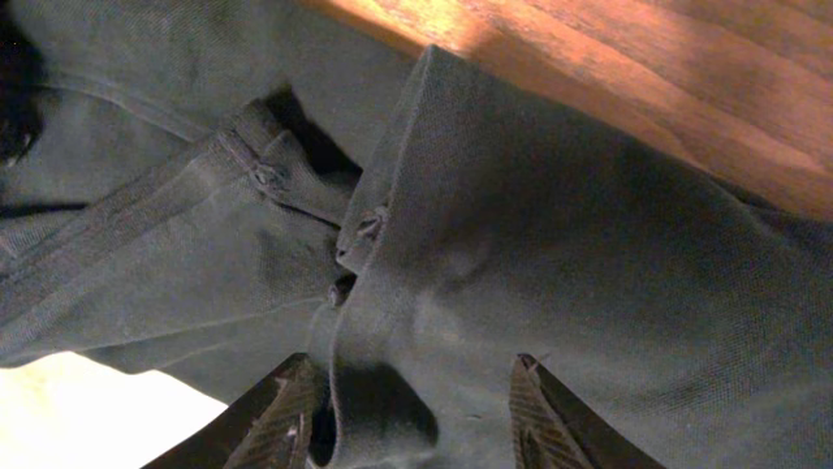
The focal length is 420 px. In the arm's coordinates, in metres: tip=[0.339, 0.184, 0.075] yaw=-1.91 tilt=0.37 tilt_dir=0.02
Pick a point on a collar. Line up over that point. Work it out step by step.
Collar: at (378, 261)
Spot straight below the gripper: (436, 313)
Error right in the picture ≈ -0.019 m
Error up in the picture ≈ 0.021 m
Picture right, in the arm's axes = (cos(yaw), sin(yaw)) = (cos(-1.91), sin(-1.91)) = (-0.333, -0.943)
Picture up, in the arm's axes = (-sin(yaw), cos(yaw)) = (0.943, -0.333)
Move = error right × picture right + error up × picture up = -0.019 × (-0.333, -0.943) + 0.021 × (0.943, -0.333) = (0.026, 0.011) m
Goal = tip + move = (0.339, 0.184) + (0.026, 0.011) = (0.365, 0.195) m
Length of the move = √(0.026² + 0.011²) = 0.028 m
Already lined up (within 0.02 m)? 0.028 ≥ 0.02, so no
